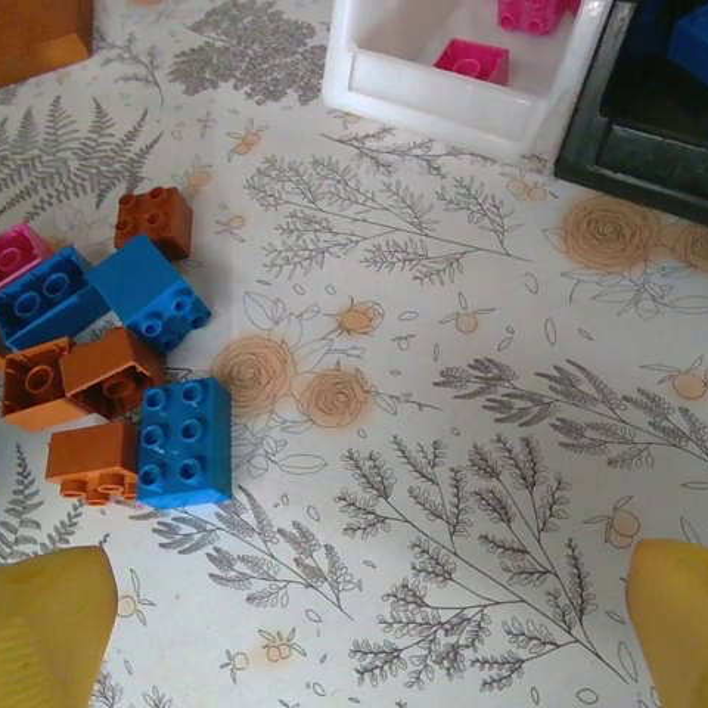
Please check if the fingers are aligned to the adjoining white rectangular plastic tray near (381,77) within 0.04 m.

No.

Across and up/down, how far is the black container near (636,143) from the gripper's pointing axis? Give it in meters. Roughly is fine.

Right: 0.11 m, then up: 0.05 m.

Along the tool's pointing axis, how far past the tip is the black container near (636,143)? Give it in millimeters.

About 166 mm.

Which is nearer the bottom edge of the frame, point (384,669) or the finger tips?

Point (384,669).

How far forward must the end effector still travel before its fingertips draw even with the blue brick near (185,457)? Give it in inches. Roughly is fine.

About 5 in.

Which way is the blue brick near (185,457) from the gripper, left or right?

Left.

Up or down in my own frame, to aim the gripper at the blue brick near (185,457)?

Down.

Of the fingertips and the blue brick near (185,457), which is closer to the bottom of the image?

The fingertips.

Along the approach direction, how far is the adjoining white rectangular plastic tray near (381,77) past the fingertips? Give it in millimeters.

About 227 mm.

